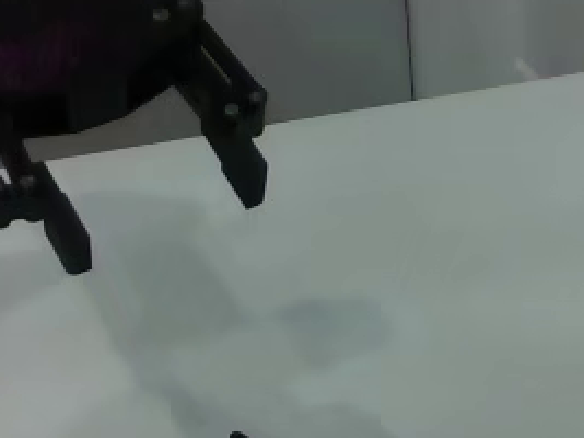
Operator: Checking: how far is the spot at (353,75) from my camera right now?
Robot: Looks like 190.6 cm.
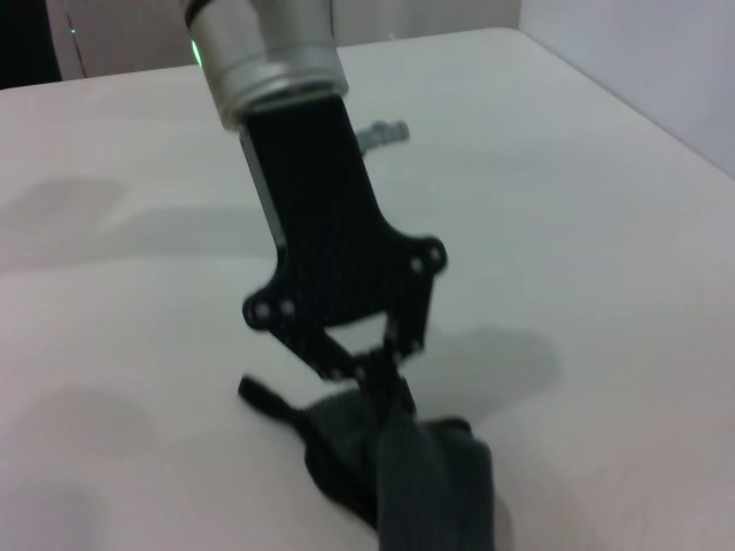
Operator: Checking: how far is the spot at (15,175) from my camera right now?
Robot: Looks like 55.4 cm.
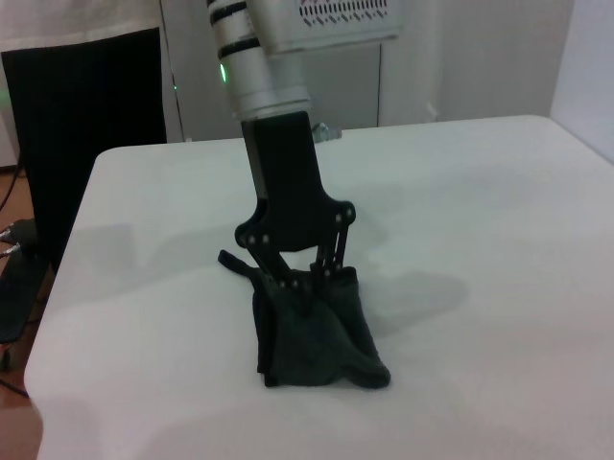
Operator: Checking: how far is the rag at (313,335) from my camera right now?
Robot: Looks like 40.5 cm.
